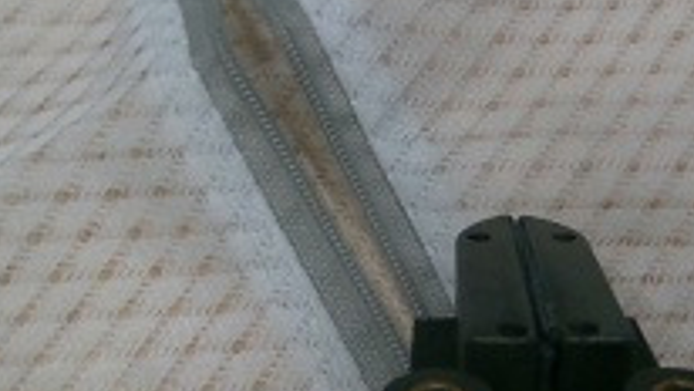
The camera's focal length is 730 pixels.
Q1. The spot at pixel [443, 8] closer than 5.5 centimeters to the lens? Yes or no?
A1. no

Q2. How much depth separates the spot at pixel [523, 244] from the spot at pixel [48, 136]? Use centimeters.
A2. 3.1 centimeters

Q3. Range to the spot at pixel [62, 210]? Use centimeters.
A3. 11.8 centimeters

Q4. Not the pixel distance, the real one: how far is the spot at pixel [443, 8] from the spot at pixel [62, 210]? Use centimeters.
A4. 7.2 centimeters

